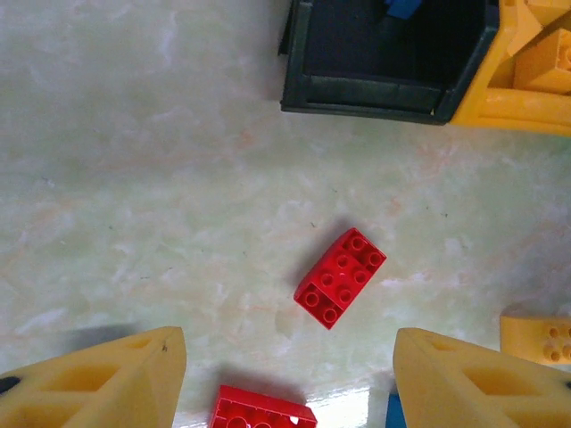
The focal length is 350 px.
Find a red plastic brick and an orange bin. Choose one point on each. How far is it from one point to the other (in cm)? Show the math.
Red plastic brick: at (351, 260), depth ≈ 23.7 cm
Orange bin: at (496, 102), depth ≈ 23.8 cm
Offset across the image ≈ 14.7 cm
Depth offset = 23.8 - 23.7 = 0.1 cm
Straight-line distance = sqrt(offset across the image^2 + depth offset^2) = sqrt(14.7^2 + 0.1^2) = 14.7 cm
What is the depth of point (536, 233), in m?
0.284
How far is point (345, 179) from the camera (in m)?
0.261
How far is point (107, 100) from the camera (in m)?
0.237
